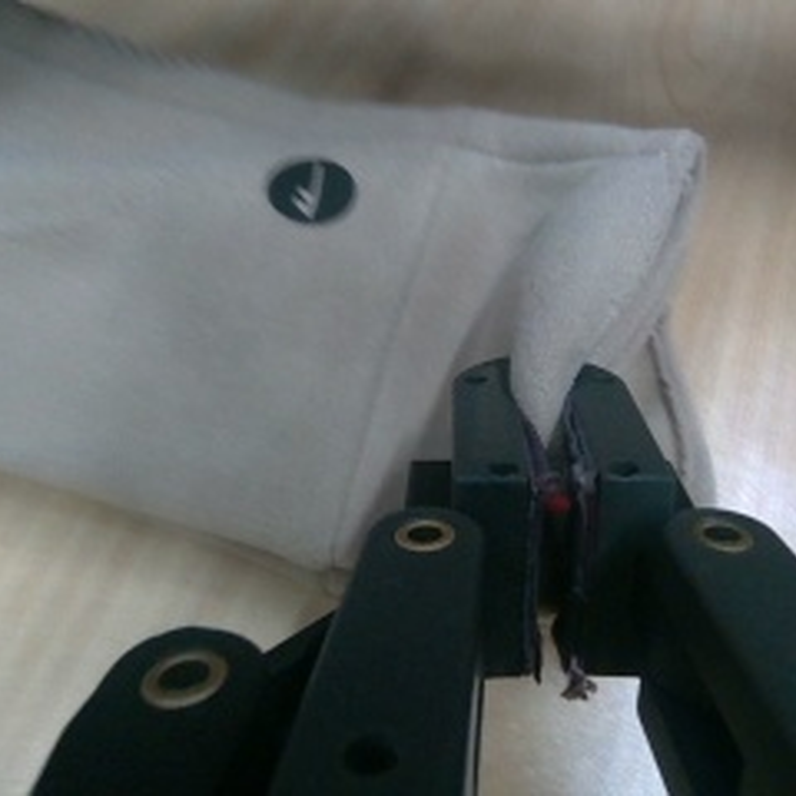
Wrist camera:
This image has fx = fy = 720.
i wonder if the small round dark badge is wider than 0.03 meters
Answer yes or no.
Answer:
No.
distance from camera to the small round dark badge in m? Number only.
Answer:
0.161
